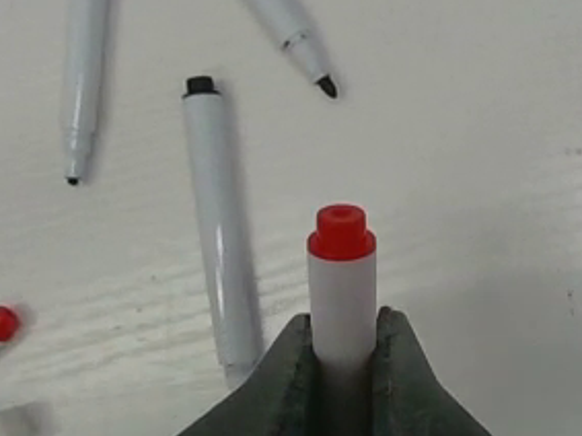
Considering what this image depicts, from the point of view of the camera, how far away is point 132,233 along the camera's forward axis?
21.3 centimetres

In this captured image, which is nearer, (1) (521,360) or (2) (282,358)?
(2) (282,358)

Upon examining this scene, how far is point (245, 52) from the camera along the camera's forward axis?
0.208 meters

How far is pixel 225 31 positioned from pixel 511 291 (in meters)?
0.096

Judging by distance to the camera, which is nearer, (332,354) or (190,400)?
(332,354)

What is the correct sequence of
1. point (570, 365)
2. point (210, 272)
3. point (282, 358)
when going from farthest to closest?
point (210, 272) → point (570, 365) → point (282, 358)

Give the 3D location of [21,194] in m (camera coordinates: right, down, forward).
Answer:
(-0.070, -0.006, 0.222)

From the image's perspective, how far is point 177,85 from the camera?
0.698ft

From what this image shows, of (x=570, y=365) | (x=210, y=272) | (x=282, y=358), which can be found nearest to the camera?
(x=282, y=358)

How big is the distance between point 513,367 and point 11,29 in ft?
0.516

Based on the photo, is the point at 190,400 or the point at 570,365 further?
the point at 190,400

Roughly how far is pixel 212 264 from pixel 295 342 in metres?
0.083

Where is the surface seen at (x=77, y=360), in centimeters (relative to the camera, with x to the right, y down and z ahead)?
(-5.5, 3.7, 21.6)

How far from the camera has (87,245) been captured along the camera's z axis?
21.6 centimetres

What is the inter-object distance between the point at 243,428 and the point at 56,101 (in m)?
0.151

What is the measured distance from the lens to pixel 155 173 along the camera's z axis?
8.38 inches

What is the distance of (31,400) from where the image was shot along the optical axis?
0.218 meters

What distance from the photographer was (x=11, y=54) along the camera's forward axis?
0.225 meters

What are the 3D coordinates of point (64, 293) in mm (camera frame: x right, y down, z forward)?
(-58, 20, 217)

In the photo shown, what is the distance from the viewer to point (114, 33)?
217mm

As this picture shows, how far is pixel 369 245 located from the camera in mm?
117

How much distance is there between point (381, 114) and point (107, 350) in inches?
3.62

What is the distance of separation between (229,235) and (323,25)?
5.7 centimetres
